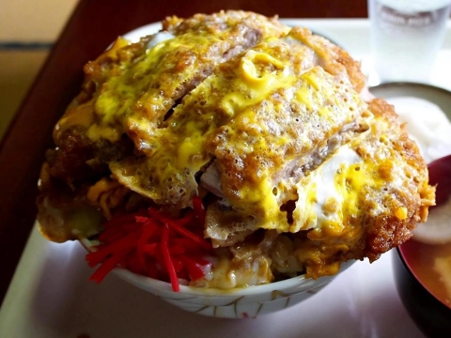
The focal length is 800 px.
Give an estimate of the overall length of the white ceramic bowl at (231, 297).
14.6 cm
I'm about to grab the fried pork cutlet. How wide is it?
20.1 cm
Calculate the distance from the fried pork cutlet at (239, 146) to the white ceramic bowl at (231, 297).
8.2 cm
